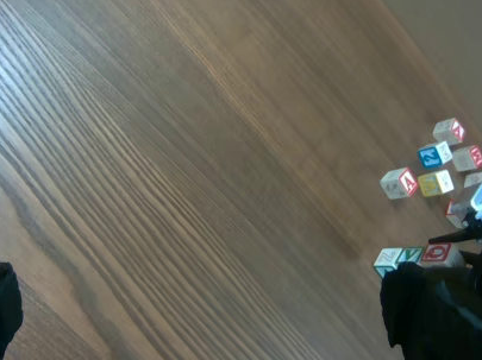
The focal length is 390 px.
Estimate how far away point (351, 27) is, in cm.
57.8
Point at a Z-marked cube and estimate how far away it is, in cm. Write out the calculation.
Location: (399, 183)
Opposite edges: (384, 191), (413, 177)
Apparent span = √((413 − 384)² + (191 − 177)²) = 32 px
Real span ≈ 4.0 cm
Depth = focal length × real span / apparent span = 390 × 4.0 / 32 = 48.8 cm
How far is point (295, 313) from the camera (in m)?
0.409
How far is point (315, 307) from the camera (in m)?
0.423
